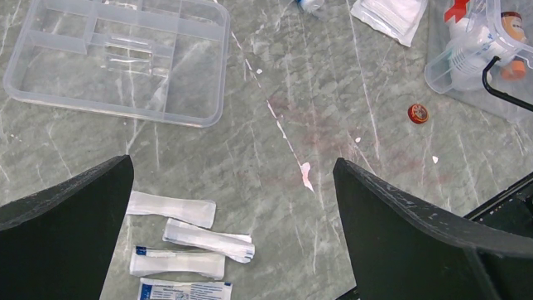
To drag the small orange cap @ x=417, y=113 toward the centre of the photo, which way should it be pulled, left or right?
A) right
B) left
Answer:
B
If a curtain were drawn across the photo starting from the right edge, would the divided tray @ x=116, y=46 be hidden before the centre is?
A) yes
B) no
Answer:
B
